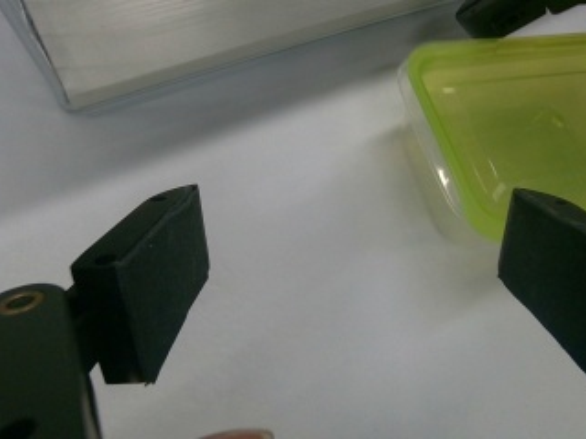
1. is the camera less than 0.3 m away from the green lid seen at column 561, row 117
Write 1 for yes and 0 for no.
1
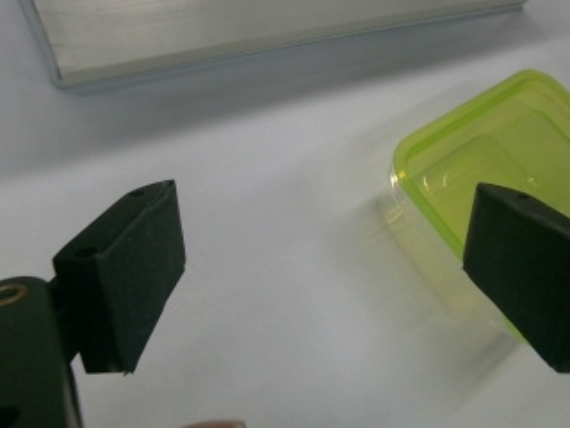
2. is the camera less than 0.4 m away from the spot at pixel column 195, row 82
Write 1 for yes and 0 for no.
1
